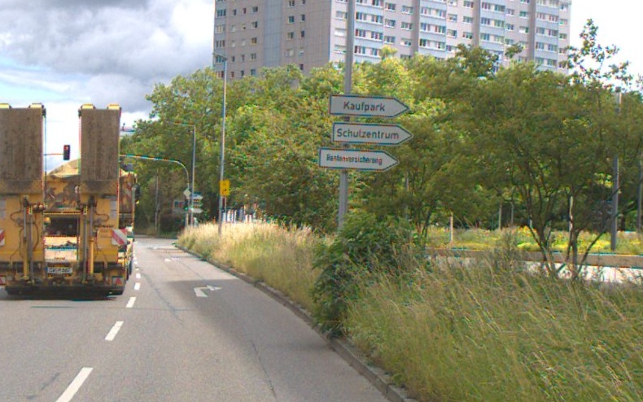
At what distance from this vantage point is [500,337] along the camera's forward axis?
29.7 feet

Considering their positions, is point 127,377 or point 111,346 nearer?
point 127,377

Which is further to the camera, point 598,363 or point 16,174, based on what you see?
point 16,174

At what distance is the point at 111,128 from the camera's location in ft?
78.4

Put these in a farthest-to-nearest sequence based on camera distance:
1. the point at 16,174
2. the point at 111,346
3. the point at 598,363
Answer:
the point at 16,174 → the point at 111,346 → the point at 598,363

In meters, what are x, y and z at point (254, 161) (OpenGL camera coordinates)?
(-2.98, 1.64, -57.75)

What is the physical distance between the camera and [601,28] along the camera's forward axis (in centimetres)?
1839

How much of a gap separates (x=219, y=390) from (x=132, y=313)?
918 cm

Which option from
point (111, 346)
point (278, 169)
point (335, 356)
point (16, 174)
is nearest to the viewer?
point (335, 356)

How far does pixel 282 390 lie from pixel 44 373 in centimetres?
262

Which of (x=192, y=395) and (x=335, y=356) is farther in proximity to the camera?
(x=335, y=356)

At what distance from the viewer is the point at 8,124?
23.5 meters

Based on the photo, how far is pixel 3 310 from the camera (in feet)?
71.2

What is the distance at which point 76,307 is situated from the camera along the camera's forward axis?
22.8m

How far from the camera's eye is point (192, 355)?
50.3ft

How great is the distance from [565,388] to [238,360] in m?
7.66

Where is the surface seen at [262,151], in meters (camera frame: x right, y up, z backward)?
(-2.63, 2.08, -58.25)

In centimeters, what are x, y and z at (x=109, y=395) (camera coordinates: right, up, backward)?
(-190, -167, -1166)

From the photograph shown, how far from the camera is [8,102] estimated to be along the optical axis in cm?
2395

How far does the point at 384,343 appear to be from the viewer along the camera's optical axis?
12.2 meters

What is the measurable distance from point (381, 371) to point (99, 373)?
2.92m

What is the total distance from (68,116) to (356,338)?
1127cm

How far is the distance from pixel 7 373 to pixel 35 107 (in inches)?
438
